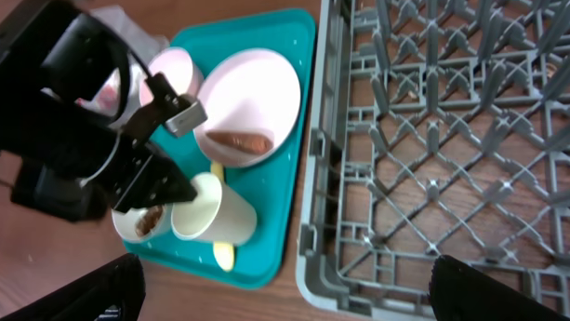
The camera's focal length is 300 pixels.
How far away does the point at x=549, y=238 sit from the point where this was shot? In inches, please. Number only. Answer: 10.8
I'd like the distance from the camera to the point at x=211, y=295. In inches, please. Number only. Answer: 16.6
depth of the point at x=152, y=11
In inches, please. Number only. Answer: 25.7
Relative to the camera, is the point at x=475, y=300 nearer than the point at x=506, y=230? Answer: Yes.
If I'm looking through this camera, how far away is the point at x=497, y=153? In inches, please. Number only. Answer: 12.2
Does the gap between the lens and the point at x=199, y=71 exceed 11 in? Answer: Yes.
